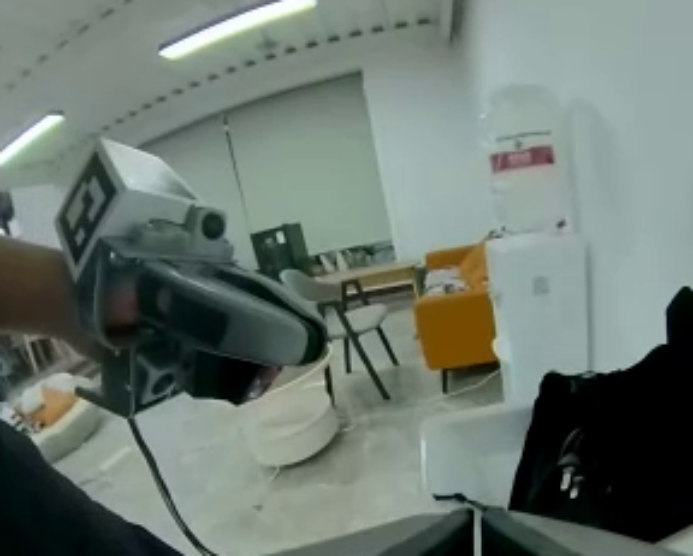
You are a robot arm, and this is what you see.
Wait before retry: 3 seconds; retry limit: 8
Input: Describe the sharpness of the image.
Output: Soft and somewhat blurry
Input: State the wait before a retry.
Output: The wait before a retry is 3 seconds.
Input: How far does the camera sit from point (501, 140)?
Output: Approximately 3.3 feet.
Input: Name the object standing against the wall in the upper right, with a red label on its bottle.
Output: A water dispenser
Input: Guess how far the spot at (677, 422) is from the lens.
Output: Approximately 0.6 feet.
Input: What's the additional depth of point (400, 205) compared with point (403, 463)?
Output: Approximately 8.2 feet.
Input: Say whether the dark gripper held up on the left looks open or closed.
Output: It looks closed
